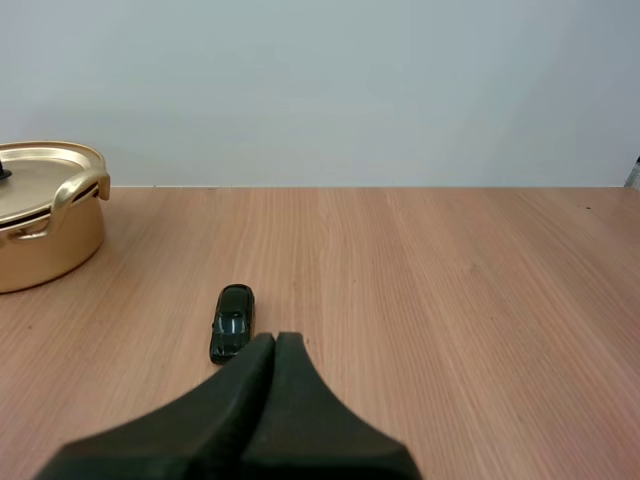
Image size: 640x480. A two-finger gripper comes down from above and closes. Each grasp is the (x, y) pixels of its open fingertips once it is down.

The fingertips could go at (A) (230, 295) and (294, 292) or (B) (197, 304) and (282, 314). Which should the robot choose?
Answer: B

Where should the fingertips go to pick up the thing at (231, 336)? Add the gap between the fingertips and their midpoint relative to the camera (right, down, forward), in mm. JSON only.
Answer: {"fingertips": [[201, 329], [268, 328]], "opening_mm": 49, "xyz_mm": [-64, 63, 287]}

